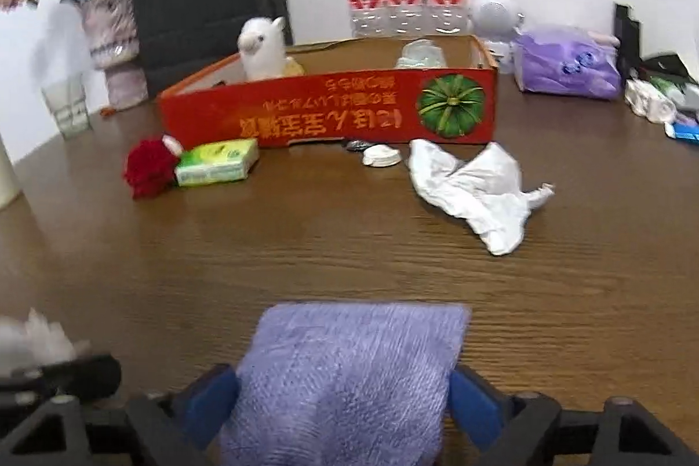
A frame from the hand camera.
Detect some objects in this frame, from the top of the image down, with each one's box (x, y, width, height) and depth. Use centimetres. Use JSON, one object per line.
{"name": "white alpaca plush toy", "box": [238, 17, 59, 64], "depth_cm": 43.0}
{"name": "purple tissue pack", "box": [514, 26, 107, 73], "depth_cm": 44.2}
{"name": "red cardboard box", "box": [159, 36, 338, 112], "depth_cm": 34.2}
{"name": "green yellow small box", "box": [175, 139, 84, 48], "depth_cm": 33.7}
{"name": "crumpled white tissue", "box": [408, 140, 146, 116], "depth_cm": 25.6}

